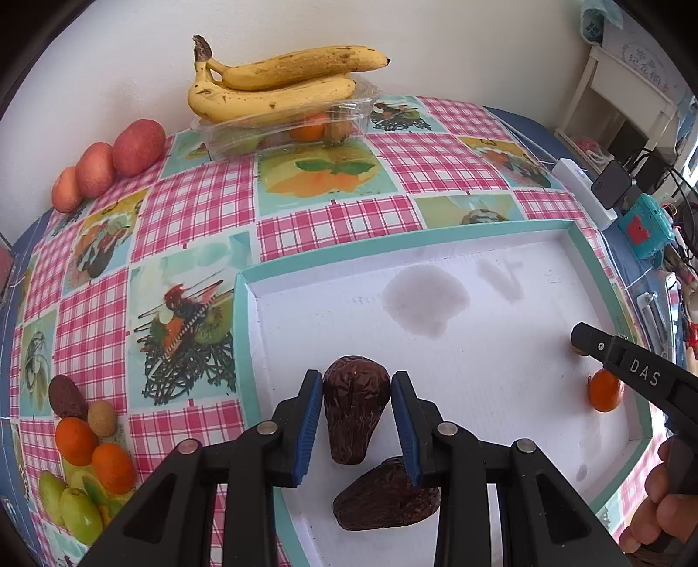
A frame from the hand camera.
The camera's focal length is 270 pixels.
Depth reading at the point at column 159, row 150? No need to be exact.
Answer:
The estimated depth of the point at column 159, row 150 from the camera is 0.23 m.
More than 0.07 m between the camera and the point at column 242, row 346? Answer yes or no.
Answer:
yes
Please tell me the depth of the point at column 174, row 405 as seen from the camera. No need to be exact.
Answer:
The distance from the camera to the point at column 174, row 405 is 0.14 m.
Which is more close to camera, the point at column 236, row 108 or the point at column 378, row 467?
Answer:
Between the point at column 236, row 108 and the point at column 378, row 467, the lens is nearest to the point at column 378, row 467.
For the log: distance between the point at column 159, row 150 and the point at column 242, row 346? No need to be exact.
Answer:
From the point at column 159, row 150 to the point at column 242, row 346 it is 0.31 m.
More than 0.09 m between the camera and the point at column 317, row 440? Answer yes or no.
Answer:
yes
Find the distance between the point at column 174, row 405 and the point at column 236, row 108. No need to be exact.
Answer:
Measured point to point, the point at column 174, row 405 and the point at column 236, row 108 are 0.24 m apart.
